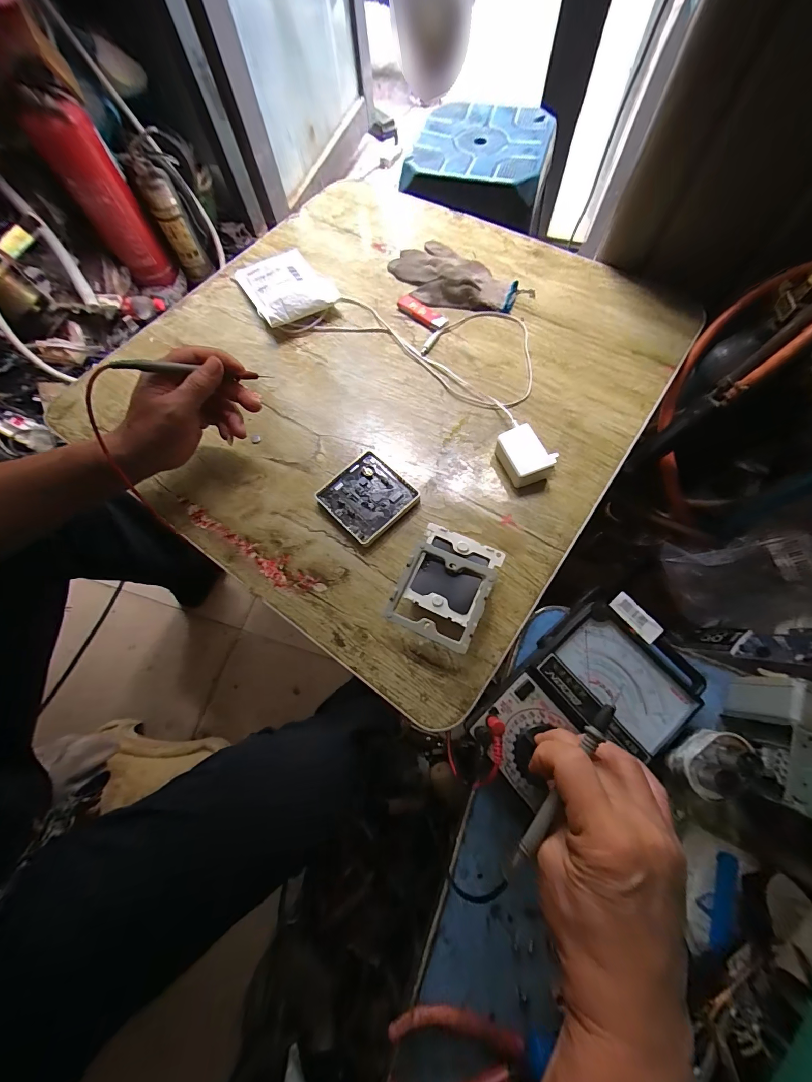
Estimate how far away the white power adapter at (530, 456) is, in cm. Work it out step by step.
Endpoints: (510, 428), (542, 481)
True size ≈ 7.0 cm
Size in the image = √((542 − 510)² + (481 − 428)²) = 62 px
Focal length ≈ 370 px
Depth = focal length × true size ÷ size in the image = 370 × 7.0 ÷ 62 = 41.8 cm
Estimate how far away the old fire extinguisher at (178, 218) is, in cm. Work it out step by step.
Endpoints: (136, 153), (200, 282)
True size ≈ 43.2 cm
Size in the image = √((200 − 136)² + (282 − 153)²) = 144 px
Depth = focal length × true size ÷ size in the image = 370 × 43.2 ÷ 144 = 111.0 cm
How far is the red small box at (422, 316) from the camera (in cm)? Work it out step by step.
Endpoints: (398, 299), (444, 327)
True size ≈ 7.5 cm
Size in the image = √((444 − 398)² + (327 − 299)²) = 54 px
Depth = focal length × true size ÷ size in the image = 370 × 7.5 ÷ 54 = 51.4 cm
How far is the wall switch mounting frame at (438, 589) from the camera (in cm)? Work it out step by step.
Endpoints: (466, 536), (423, 637)
True size ≈ 10.8 cm
Size in the image = √((466 − 423)² + (637 − 536)²) = 110 px
Depth = focal length × true size ÷ size in the image = 370 × 10.8 ÷ 110 = 36.3 cm
